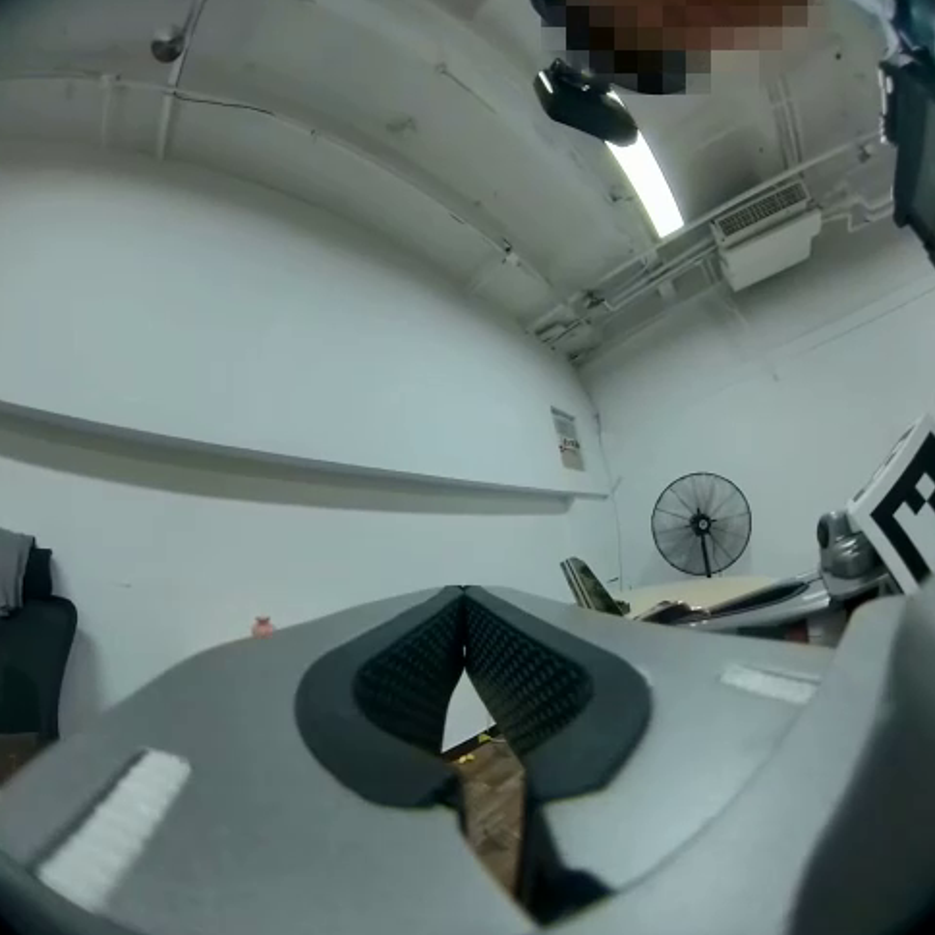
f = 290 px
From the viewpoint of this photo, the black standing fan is 74.6 inches away.
